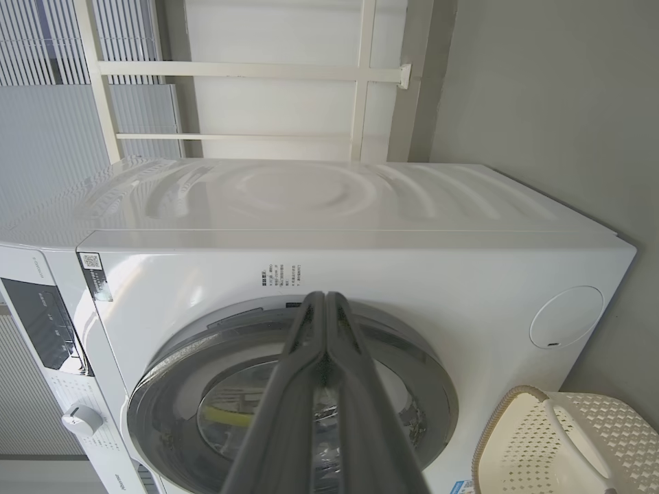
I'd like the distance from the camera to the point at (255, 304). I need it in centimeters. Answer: 37.9 centimeters.
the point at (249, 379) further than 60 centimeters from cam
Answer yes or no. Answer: No.
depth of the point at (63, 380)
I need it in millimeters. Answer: 460 millimeters.
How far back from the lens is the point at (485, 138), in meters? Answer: 0.742 meters.
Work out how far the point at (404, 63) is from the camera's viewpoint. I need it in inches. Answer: 41.2 inches.
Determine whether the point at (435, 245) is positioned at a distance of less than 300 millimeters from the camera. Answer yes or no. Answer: No.
